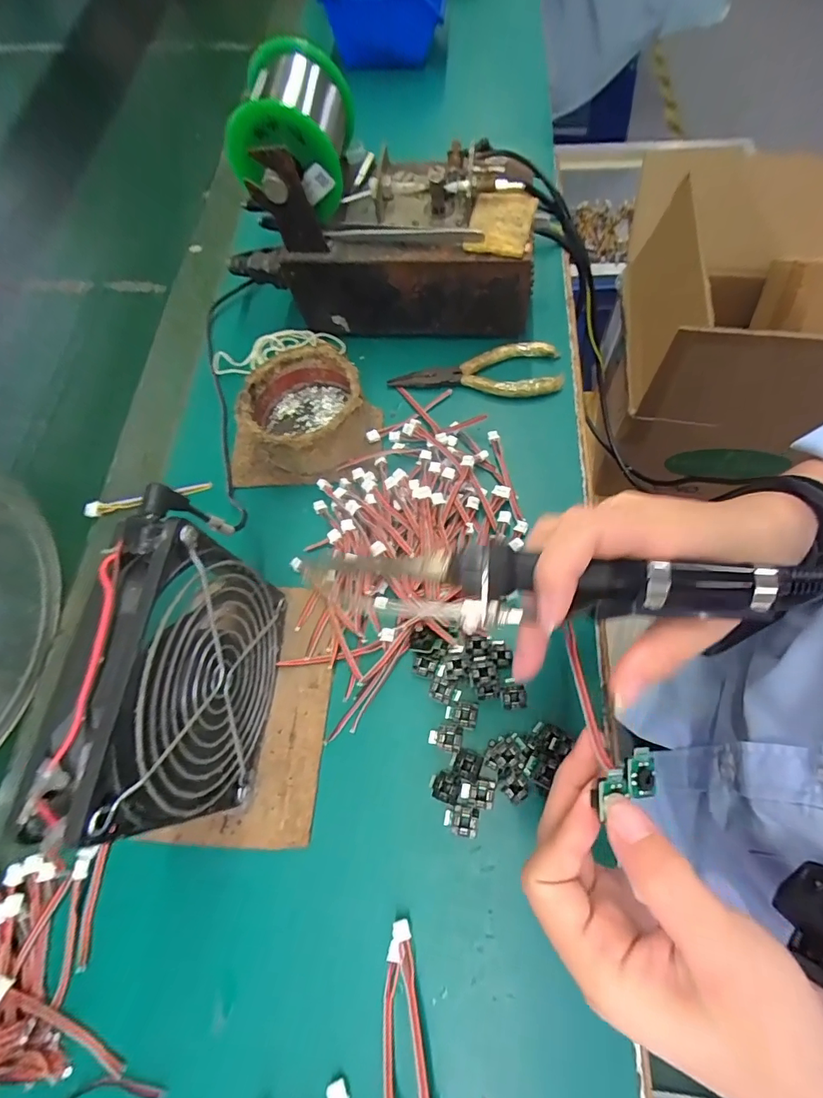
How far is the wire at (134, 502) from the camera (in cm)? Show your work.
Edges: (82, 513), (210, 482)
True size parallel to the image plane ≈ 9.4 cm
Apparent size = sqrt((210 - 82)^2 + (513 - 482)^2) = 132 px
Focal length ≈ 470 px
Distance from the camera = focal length * true size / apparent size = 470 * 9.4 / 132 = 33.5 cm
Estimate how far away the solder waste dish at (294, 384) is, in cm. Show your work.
Edges: (237, 396), (363, 396)
True size parallel to the image plane ≈ 9.0 cm
Apparent size = 363 - 237 = 126 px
Distance from the camera = focal length * true size / apparent size = 470 * 9.0 / 126 = 33.6 cm
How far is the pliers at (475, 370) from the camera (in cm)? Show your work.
Edges: (392, 379), (559, 357)
True size parallel to the image plane ≈ 13.0 cm
Apparent size = sqrt((559 - 392)^2 + (379 - 357)^2) = 168 px
Distance from the camera = focal length * true size / apparent size = 470 * 13.0 / 168 = 36.4 cm
